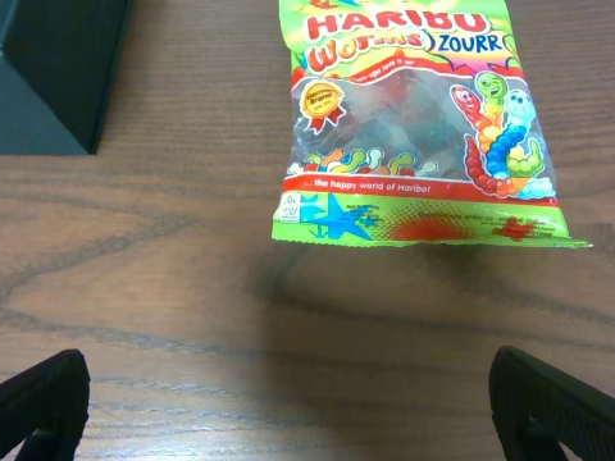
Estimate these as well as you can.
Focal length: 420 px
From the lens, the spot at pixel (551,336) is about 20.0 cm away.
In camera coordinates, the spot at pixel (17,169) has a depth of 22.5 cm.
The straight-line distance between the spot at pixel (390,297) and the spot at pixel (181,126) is 15.1 cm.
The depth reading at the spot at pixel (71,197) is 21.9 cm.
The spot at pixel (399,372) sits 19.2 cm from the camera.
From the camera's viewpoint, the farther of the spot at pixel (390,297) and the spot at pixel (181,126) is the spot at pixel (181,126).
